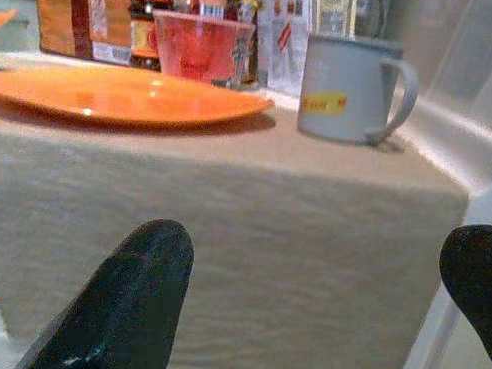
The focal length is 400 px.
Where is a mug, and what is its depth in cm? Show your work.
Position in the image: (349, 79)
Endpoints: (302, 83), (416, 98)
Span in the image = √((416 − 302)² + (98 − 83)²) = 115 px
True span ≈ 9.7 cm
Distance = focal length × true span ÷ span in the image = 400 × 9.7 ÷ 115 = 33.7 cm
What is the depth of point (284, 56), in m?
0.58
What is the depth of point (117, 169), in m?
0.25
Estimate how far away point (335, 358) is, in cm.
32.3
